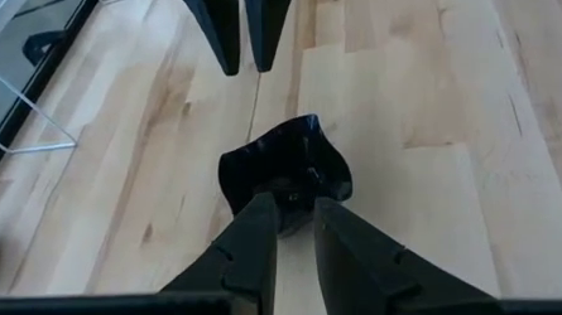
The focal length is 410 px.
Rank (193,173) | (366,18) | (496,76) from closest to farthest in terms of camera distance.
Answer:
(496,76) < (193,173) < (366,18)

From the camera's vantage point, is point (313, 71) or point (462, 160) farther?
point (313, 71)

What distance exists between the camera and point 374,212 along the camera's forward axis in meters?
0.29

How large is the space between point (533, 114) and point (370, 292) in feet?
0.92

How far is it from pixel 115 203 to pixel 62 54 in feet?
1.20

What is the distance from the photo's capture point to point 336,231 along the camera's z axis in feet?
0.28

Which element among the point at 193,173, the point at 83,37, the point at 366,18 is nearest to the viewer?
the point at 193,173

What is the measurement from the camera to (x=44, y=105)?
0.55 metres

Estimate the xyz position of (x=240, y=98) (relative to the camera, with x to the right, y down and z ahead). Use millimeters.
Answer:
(-42, -60, 412)

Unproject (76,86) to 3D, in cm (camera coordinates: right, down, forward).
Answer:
(-28.6, -10.0, 55.1)

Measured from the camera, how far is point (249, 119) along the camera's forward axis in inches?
15.33

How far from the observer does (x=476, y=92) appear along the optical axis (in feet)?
1.04

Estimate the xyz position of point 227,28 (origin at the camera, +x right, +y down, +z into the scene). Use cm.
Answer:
(-3.6, -8.8, 27.4)

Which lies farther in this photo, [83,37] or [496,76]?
[83,37]

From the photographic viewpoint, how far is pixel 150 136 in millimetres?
427

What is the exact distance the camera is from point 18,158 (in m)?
0.50

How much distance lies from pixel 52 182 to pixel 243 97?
23.5 cm

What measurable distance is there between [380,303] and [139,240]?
0.32 m

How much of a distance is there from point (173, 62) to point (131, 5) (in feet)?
0.73

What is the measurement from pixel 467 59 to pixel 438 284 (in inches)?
12.56

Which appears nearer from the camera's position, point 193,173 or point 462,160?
point 462,160

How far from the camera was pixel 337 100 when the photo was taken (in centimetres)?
36.4

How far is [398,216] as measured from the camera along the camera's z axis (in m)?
0.28
